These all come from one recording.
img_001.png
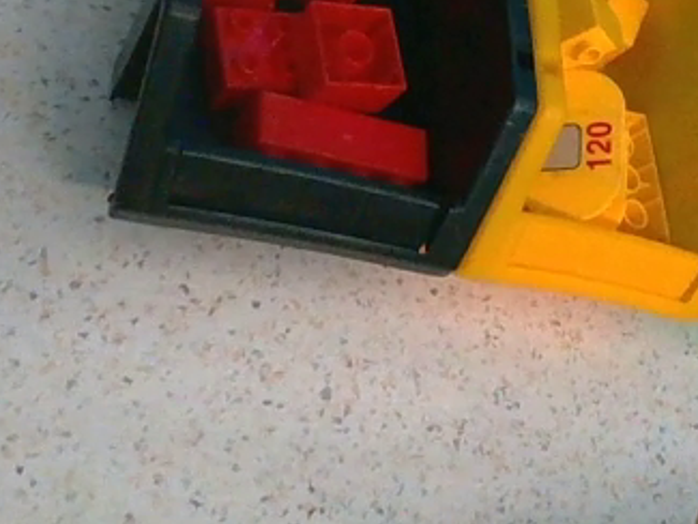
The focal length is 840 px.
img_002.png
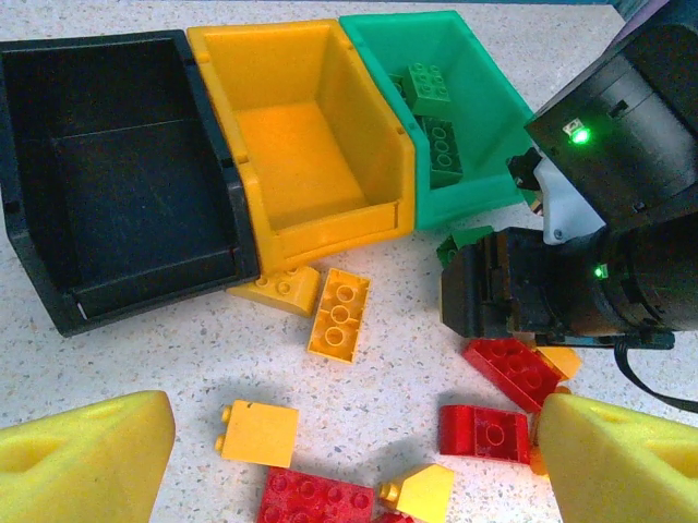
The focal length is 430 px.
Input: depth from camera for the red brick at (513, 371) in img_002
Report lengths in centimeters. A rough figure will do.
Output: 30 cm.
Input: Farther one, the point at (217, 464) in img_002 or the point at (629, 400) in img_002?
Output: The point at (629, 400) in img_002.
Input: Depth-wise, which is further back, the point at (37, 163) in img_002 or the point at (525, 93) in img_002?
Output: The point at (525, 93) in img_002.
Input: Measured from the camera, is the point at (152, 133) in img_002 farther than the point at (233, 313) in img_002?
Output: Yes.
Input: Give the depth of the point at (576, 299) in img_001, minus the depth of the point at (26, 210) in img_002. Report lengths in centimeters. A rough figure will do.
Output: 14 cm.
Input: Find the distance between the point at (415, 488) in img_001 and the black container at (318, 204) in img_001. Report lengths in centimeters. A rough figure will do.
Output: 11 cm.
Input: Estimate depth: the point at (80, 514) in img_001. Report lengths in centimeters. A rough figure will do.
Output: 24 cm.
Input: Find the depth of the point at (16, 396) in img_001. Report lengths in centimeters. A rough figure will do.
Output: 24 cm.
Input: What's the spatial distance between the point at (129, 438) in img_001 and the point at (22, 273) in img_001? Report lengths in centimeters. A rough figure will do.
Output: 6 cm.
